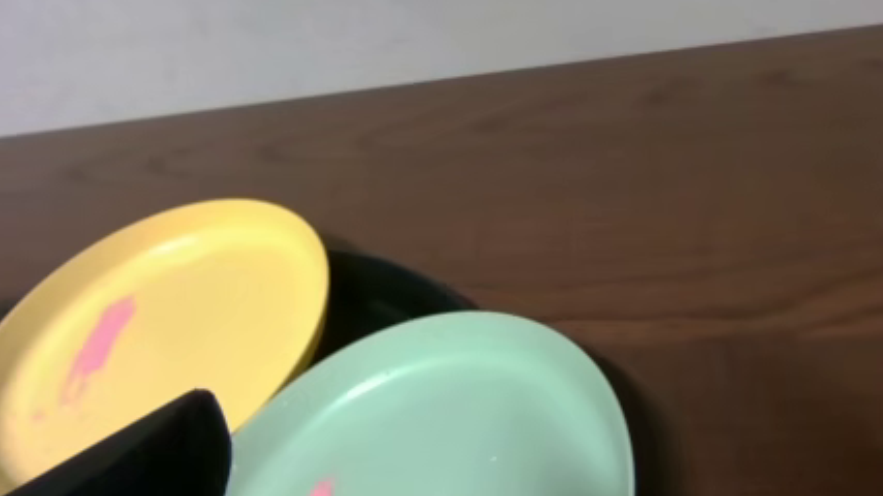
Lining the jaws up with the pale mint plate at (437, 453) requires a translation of 1.6 in left and 5.4 in down.
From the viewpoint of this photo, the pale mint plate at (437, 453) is 10.5 in away.
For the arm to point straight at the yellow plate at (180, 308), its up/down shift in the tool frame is 5.9 in down.
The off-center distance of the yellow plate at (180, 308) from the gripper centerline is 8.1 in left.
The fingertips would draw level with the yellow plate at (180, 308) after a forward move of 9.6 in.
